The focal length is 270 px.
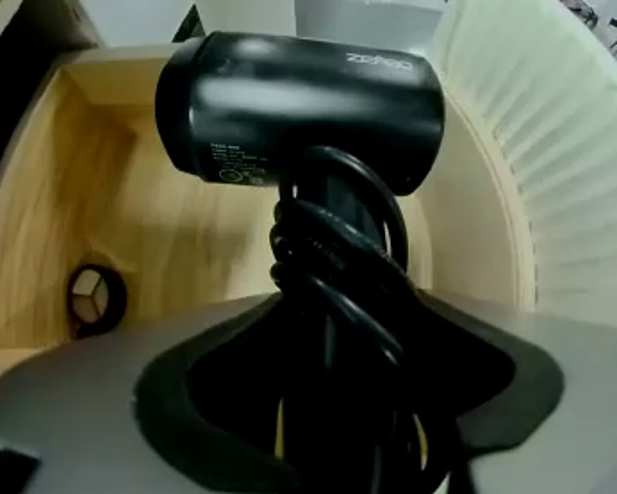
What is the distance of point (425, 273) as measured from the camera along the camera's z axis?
0.21m

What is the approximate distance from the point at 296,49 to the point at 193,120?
0.166 feet

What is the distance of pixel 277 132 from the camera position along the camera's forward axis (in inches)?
3.82

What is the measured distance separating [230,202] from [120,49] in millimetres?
144

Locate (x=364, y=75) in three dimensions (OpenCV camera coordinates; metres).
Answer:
(0.021, -0.064, 0.086)

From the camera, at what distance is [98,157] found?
0.683 feet

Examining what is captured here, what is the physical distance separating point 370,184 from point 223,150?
0.198 feet

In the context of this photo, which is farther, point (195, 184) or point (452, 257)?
point (195, 184)

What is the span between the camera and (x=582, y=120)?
0.216 ft

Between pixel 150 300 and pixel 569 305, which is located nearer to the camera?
pixel 569 305

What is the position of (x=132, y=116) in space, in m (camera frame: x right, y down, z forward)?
(-0.157, -0.102, 0.198)

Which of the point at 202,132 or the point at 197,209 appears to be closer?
the point at 202,132

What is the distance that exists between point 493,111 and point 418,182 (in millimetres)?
67

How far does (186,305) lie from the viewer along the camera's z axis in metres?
0.21

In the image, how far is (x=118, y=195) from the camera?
0.22 meters

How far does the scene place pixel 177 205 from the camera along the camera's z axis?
222 millimetres

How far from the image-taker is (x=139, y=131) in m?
0.22

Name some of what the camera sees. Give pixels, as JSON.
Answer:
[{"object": "single open drawer", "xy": [70, 177]}]
